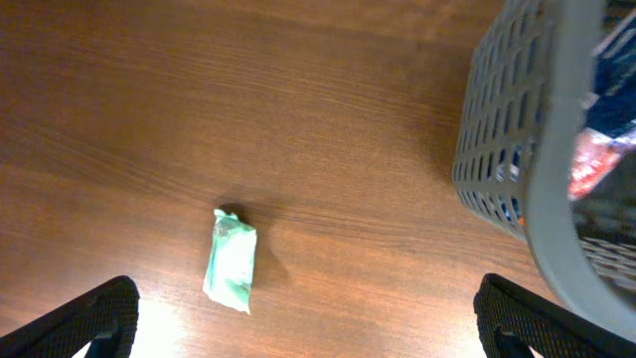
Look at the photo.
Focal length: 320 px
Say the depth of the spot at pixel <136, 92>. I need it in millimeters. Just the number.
456
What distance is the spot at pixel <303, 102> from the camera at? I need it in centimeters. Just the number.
43.5
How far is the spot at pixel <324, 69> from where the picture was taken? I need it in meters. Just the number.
0.433
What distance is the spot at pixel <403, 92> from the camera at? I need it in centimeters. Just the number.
42.4
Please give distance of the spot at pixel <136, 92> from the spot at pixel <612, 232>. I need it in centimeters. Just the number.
63.7
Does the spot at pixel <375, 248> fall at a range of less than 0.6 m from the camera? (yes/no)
Yes
